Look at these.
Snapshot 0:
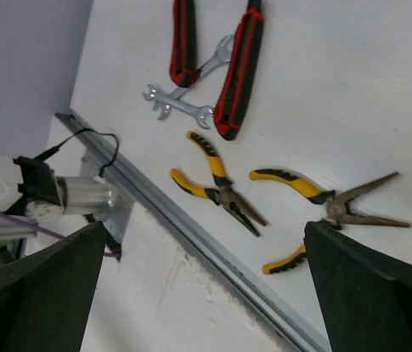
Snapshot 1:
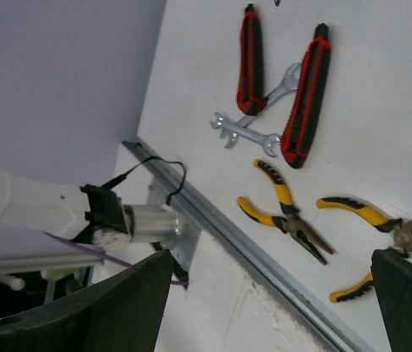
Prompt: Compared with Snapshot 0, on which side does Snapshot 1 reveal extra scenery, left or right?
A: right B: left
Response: B

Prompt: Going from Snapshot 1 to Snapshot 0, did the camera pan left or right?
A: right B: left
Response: A

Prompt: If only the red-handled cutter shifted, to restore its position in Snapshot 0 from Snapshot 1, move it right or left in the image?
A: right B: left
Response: B

